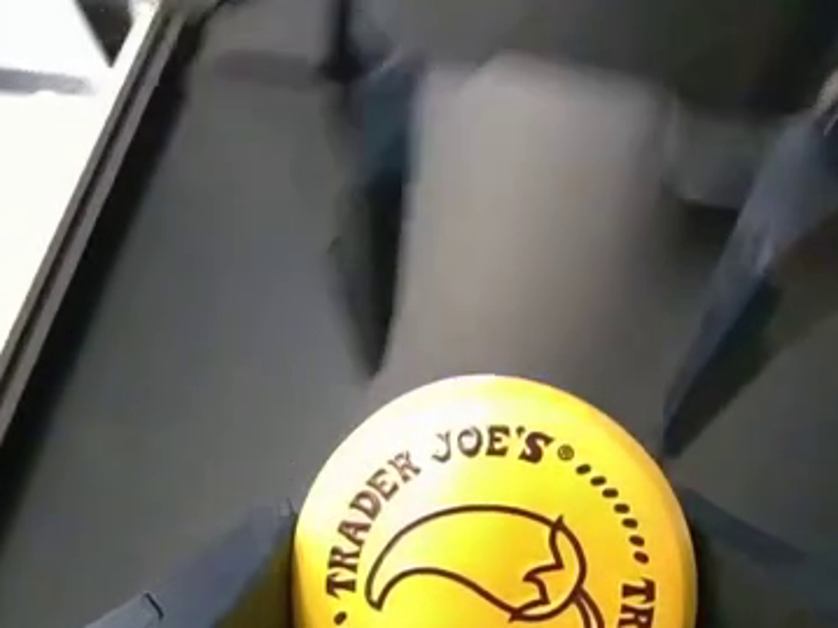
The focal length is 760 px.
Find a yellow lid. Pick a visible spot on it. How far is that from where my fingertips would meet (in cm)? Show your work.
Where the fingertips would meet: pixel (477, 537), depth ≈ 11.0 cm
Yellow lid: pixel (498, 573), depth ≈ 8.5 cm
Ahead = object depth - fingertip depth = 8.5 - 11.0 = -2.5 cm
Right of the fingertips ≈ 0.0 cm
Down from the fingertips ≈ 0.0 cm
Straight-line distance = sqrt(ahead^2 + right^2 + down^2) = sqrt((-2.5)^2 + 0.0^2 + 0.0^2) = 2.5 cm
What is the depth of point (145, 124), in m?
0.43
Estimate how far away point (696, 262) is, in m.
0.37
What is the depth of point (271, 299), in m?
0.38
